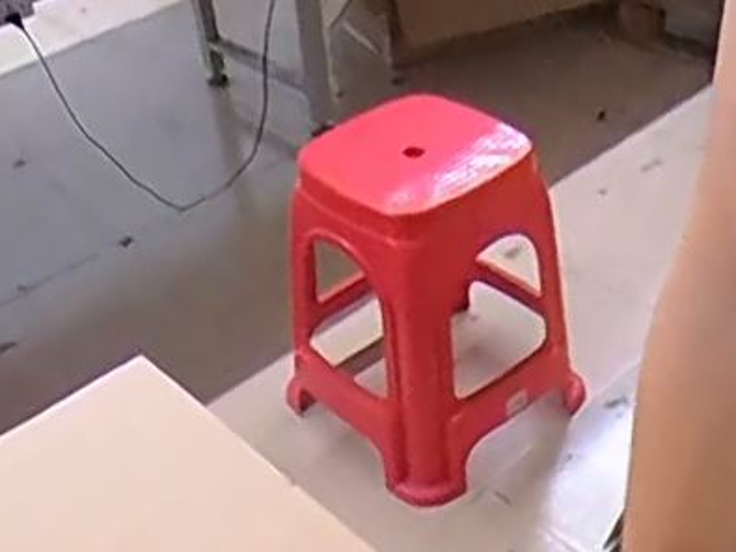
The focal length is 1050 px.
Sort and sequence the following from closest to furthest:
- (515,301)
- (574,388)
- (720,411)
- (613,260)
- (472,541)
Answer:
(720,411) → (472,541) → (574,388) → (515,301) → (613,260)

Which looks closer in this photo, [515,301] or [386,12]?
[515,301]

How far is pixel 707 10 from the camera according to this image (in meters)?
2.49

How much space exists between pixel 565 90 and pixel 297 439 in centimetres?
110.6

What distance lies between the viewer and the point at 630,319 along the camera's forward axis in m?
2.08

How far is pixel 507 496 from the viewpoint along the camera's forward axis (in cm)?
153.4

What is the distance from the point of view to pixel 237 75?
8.813 feet

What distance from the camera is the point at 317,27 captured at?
2269 mm

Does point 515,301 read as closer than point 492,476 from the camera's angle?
No

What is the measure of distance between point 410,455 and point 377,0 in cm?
115.0

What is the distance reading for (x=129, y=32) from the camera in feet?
9.13

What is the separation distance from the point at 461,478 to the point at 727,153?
48.84 inches

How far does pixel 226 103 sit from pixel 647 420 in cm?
239.7

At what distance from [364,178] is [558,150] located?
0.86 m

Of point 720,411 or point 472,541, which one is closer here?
point 720,411

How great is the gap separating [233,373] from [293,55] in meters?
0.76

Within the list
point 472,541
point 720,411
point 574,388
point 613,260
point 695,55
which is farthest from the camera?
point 695,55

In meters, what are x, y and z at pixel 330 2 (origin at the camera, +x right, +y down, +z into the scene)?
(-0.088, -0.642, 2.471)

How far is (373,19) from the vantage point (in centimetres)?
226.9

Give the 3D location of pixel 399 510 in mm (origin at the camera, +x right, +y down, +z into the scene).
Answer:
(46, 340, 1532)

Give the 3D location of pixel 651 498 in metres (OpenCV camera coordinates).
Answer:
(0.102, 0.081, 0.385)

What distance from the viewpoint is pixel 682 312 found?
362mm

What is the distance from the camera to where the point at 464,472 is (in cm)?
151.2
